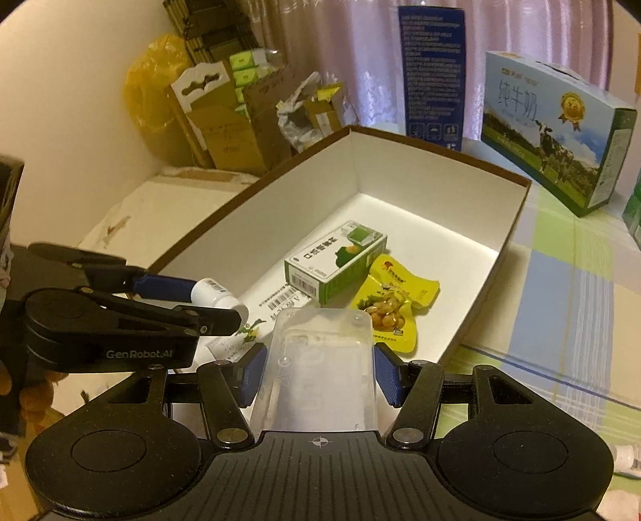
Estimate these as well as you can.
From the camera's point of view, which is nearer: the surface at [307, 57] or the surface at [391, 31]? The surface at [391, 31], it seems.
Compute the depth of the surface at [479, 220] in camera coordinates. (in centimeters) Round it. 31 cm or so.
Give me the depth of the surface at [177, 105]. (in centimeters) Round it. Roughly 100 cm from the viewpoint.
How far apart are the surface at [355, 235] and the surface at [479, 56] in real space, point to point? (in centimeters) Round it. Best guess: 123 cm.
